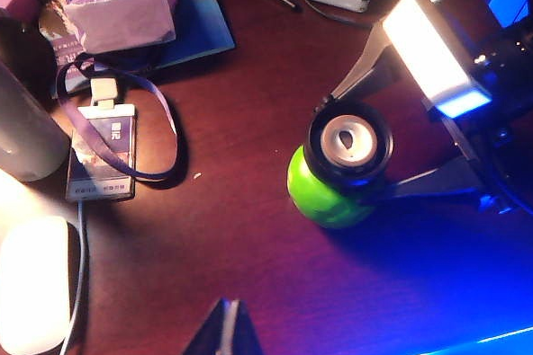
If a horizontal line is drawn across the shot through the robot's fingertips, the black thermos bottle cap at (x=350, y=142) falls above it.
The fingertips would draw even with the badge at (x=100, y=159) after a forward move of 28.0 cm.
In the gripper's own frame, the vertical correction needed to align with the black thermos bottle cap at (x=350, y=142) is 6.4 cm down.
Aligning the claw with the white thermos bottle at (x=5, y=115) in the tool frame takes 20.3 cm to the left and 6.0 cm down.
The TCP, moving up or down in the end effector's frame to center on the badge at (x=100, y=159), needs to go 13.1 cm down.
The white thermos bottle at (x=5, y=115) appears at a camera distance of 32.6 cm.
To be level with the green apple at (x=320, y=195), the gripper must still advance 19.0 cm.
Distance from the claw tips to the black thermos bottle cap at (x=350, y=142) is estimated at 21.7 cm.
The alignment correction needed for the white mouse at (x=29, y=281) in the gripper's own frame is 19.3 cm to the left and 18.8 cm down.
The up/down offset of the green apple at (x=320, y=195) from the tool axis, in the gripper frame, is 10.7 cm down.
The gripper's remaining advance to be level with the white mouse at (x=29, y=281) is 17.7 cm.
